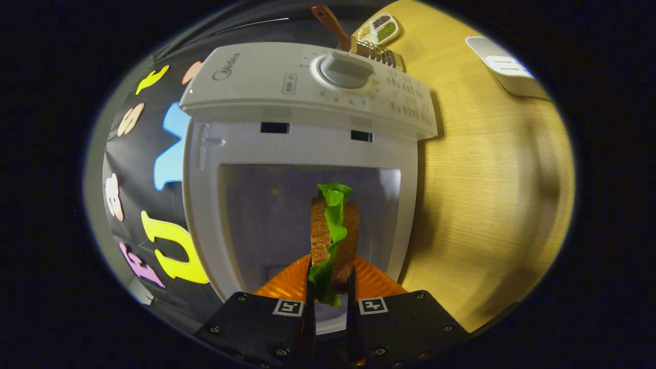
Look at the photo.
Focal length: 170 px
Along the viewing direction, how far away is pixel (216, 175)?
That's 101 millimeters.
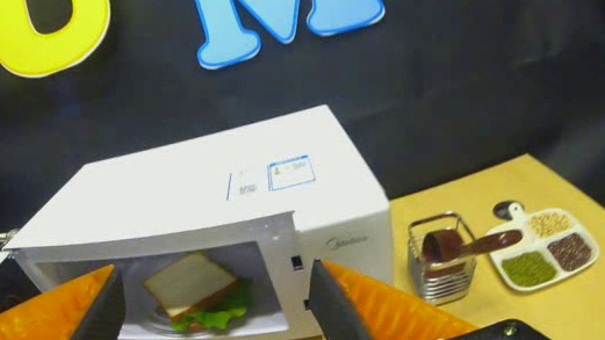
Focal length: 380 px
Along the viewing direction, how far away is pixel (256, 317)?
That's 455 millimeters.
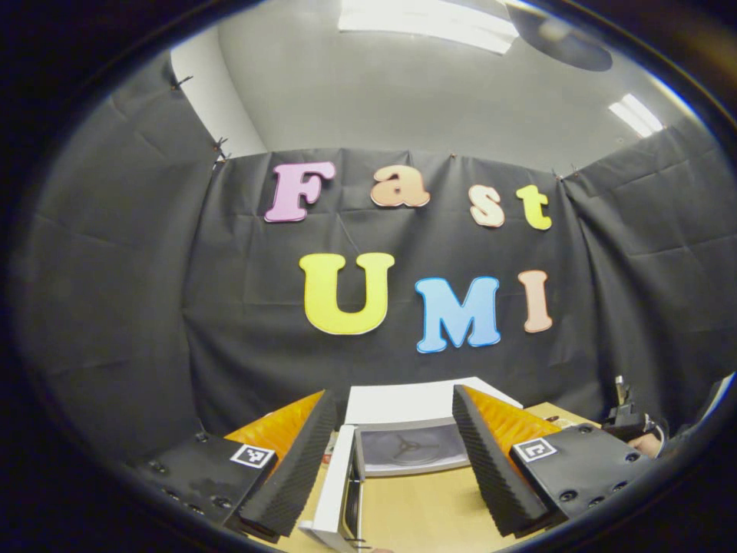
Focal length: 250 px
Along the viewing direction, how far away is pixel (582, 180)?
That's 936 millimeters.
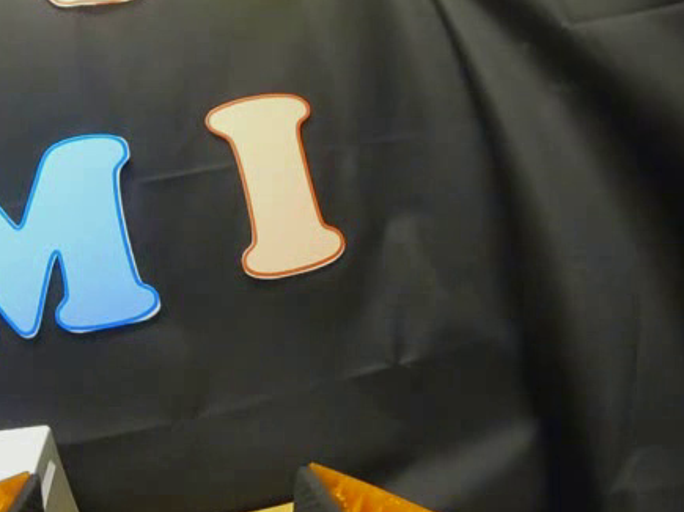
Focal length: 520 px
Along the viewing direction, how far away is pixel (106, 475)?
That's 579 millimeters.
